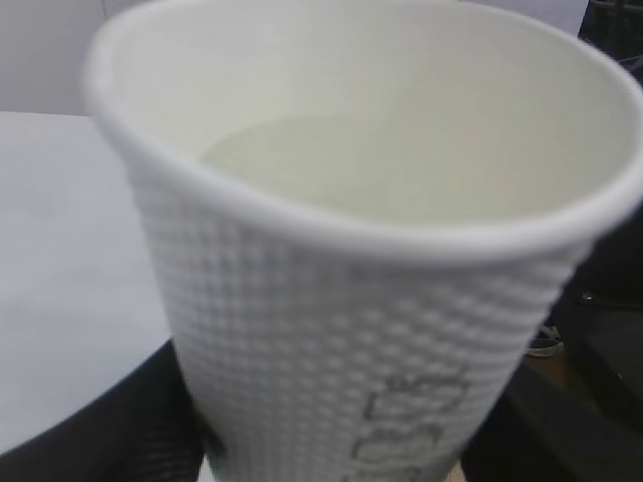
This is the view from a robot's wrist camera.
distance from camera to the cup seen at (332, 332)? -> approx. 0.063 m
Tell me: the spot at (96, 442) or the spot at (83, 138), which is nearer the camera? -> the spot at (96, 442)
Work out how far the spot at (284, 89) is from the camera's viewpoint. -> approx. 0.114 m
